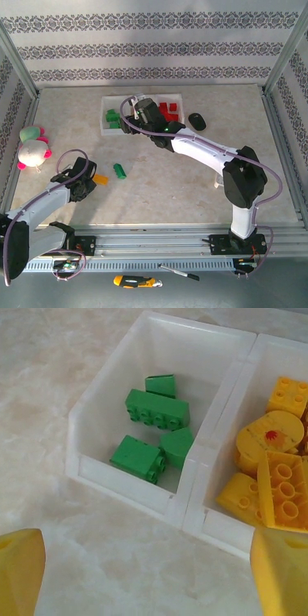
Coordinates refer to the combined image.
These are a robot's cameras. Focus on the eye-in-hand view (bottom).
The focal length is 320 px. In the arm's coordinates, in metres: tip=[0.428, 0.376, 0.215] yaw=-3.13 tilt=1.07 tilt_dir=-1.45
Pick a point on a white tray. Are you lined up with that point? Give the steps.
White tray: pixel (130, 490)
Spot straight below the gripper: (192, 609)
Offset right in the image ~ -0.044 m
Offset up in the image ~ 0.087 m
Image right, in the arm's axes = (cos(yaw), sin(yaw)) = (cos(-3.13), sin(-3.13)) = (-1.000, -0.012)
Image up, in the arm's axes = (-sin(yaw), cos(yaw)) = (0.012, -1.000)
Move = offset right * image right + offset up * image up = -0.044 * (-1.000, -0.012) + 0.087 * (0.012, -1.000) = (0.045, -0.086) m
Target = tip + move = (0.428, 0.376) + (0.045, -0.086) = (0.473, 0.290) m
Length of the move = sqrt(0.045**2 + (-0.086)**2) = 0.097 m
Lined up (within 0.02 m)? 0.097 >= 0.02, so no
